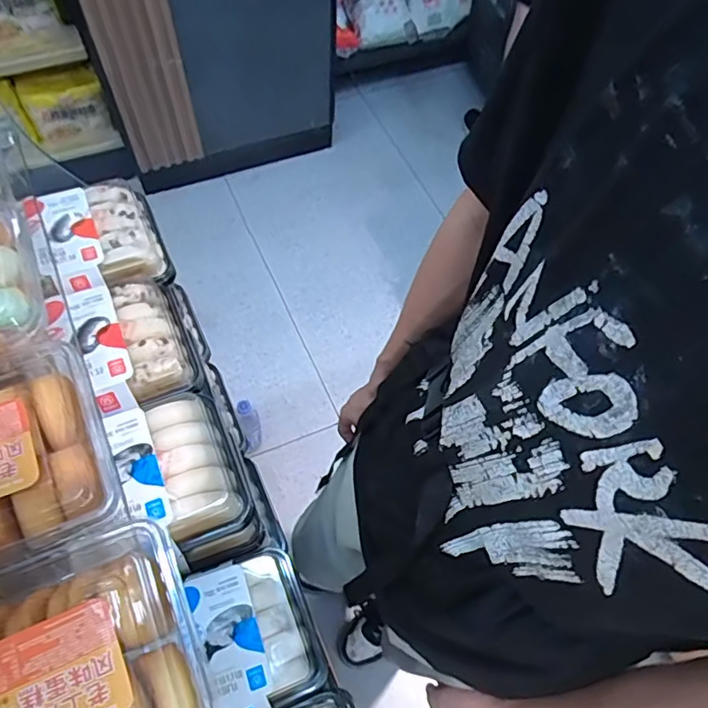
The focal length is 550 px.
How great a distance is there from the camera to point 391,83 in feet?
6.278

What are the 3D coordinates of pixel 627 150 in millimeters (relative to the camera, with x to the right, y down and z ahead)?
(101, -73, 210)

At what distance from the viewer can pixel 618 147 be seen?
216 millimetres

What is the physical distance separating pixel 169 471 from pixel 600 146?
448 millimetres

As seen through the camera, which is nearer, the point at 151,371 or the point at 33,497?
the point at 33,497

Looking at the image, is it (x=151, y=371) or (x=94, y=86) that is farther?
(x=94, y=86)

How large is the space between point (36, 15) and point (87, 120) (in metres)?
0.293

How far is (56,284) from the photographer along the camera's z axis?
61.9 centimetres

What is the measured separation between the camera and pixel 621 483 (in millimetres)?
232

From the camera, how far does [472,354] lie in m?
0.345

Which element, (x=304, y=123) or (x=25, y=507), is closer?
(x=25, y=507)

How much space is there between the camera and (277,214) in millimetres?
1643

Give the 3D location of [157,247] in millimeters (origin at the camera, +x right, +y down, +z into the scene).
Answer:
(-246, -129, 708)

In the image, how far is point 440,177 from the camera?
1.850 meters

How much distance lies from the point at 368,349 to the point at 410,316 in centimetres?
97.9

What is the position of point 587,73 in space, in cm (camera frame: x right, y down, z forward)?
(10.1, -11.9, 25.0)

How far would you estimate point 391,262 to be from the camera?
166.1cm

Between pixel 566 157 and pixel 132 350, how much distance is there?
1.581 feet

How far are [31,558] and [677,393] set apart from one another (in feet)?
1.218

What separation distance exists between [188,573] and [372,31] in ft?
5.750

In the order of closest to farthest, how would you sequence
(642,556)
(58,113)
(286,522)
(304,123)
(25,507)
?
1. (642,556)
2. (25,507)
3. (286,522)
4. (58,113)
5. (304,123)

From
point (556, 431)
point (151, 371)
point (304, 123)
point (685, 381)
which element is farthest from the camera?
point (304, 123)

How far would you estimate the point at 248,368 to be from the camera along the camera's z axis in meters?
1.432
